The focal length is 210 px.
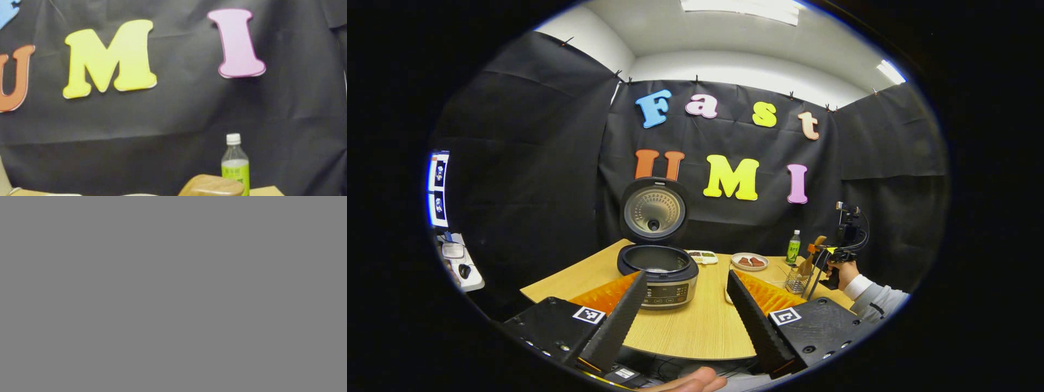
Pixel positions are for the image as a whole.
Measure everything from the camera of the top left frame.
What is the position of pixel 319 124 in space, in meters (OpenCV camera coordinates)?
(0.549, 0.093, 0.652)

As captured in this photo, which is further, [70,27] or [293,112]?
[70,27]

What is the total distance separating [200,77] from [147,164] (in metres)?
0.375

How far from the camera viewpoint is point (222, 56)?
0.689 m

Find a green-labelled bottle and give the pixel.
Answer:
[236,173]

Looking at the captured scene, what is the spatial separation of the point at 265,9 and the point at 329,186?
2.782ft

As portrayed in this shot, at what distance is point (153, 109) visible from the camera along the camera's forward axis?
69.1 centimetres

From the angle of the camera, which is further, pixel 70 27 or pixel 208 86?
pixel 70 27

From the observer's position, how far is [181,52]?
0.714 metres

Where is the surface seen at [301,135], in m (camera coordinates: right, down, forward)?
(0.468, 0.139, 0.660)

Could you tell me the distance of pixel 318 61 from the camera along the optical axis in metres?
0.670

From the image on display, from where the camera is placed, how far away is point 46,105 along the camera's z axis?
703 mm

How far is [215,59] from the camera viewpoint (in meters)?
0.691

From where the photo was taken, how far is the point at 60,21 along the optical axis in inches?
29.42

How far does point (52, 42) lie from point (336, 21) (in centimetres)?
115.9

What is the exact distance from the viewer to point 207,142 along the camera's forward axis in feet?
2.219

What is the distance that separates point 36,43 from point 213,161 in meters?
0.882

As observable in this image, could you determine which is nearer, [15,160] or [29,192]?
[29,192]
